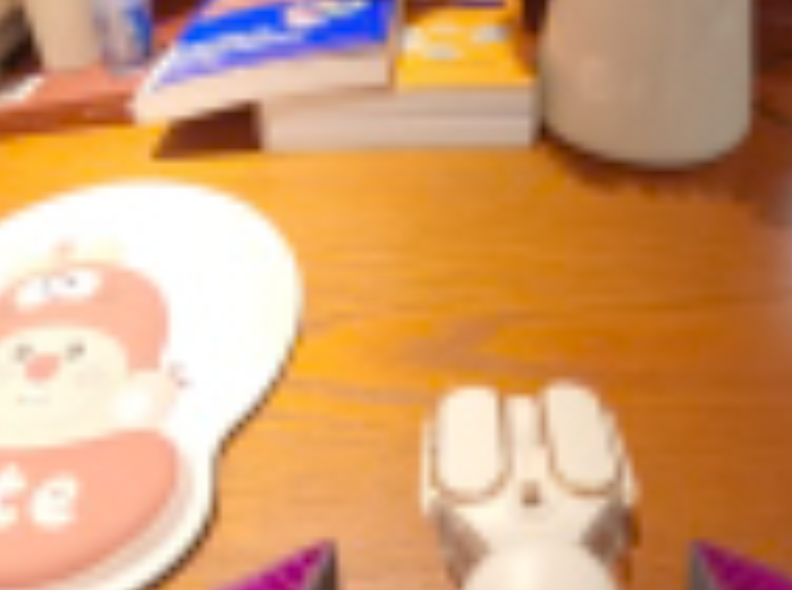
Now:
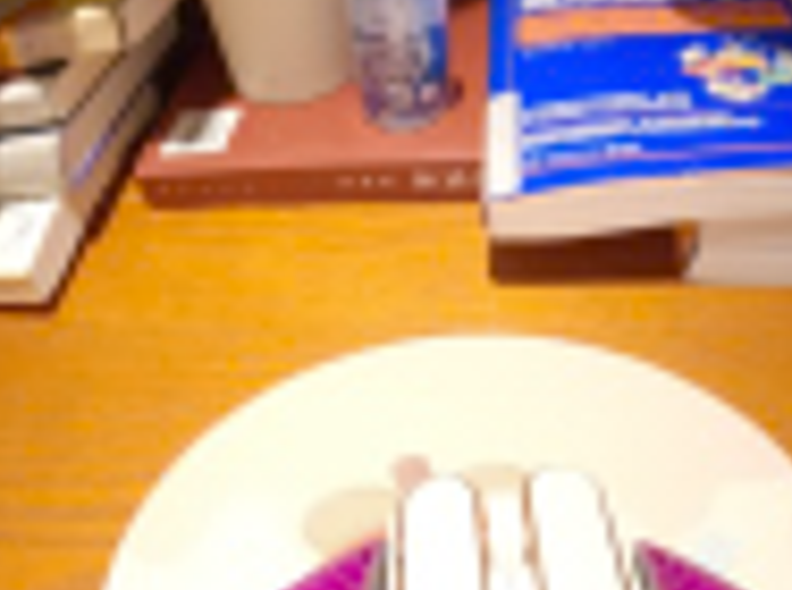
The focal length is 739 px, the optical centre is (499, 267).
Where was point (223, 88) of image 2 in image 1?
[35, 65]
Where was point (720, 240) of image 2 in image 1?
[280, 116]
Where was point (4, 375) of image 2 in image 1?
out of view
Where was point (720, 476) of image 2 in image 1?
[231, 245]
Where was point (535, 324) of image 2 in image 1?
[166, 179]
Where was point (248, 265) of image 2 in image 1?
[26, 163]
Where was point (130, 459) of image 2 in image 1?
out of view
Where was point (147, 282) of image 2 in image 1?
out of view
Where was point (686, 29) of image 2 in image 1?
out of view
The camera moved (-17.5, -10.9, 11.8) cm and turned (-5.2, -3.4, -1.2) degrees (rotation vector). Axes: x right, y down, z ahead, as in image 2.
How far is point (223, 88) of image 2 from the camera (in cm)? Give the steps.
Match in image 1: (35, 65)
Lens distortion: too large to triangulate
Estimated depth ≈ 33.8 cm
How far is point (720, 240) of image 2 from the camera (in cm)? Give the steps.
Match in image 1: (280, 116)
Lens distortion: too large to triangulate
Estimated depth ≈ 26.0 cm
